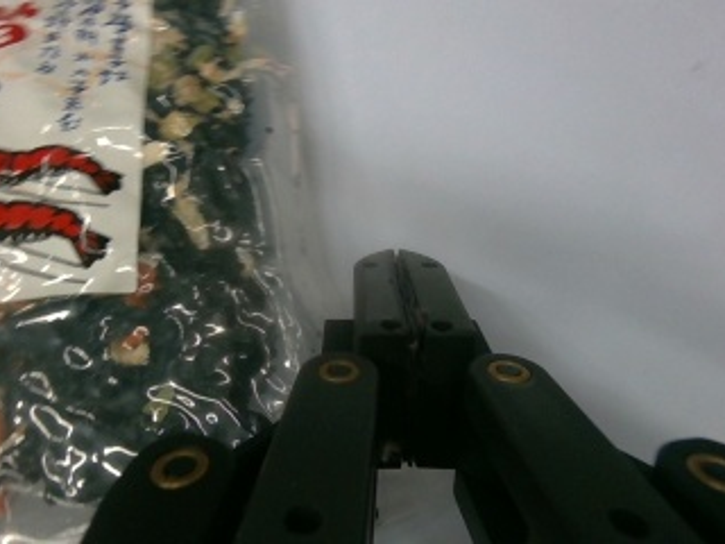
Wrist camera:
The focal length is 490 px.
closest between the spot at pixel (422, 370) and the spot at pixel (91, 332) ... the spot at pixel (422, 370)
the seaweed packet at (37, 261)–the spot at pixel (23, 363) distance ... 0.023 m
camera range to the seaweed packet at (37, 261) ... 0.106 m
the spot at pixel (483, 377) camera depth ... 0.071 m
the spot at pixel (363, 325) to the spot at pixel (422, 370) straight line ... 0.012 m
d(the spot at pixel (91, 332), the spot at pixel (483, 377)) ... 0.079 m
the spot at pixel (148, 336) depth from viewpoint ... 0.102 m
the spot at pixel (363, 325) depth (from camera) ... 0.081 m
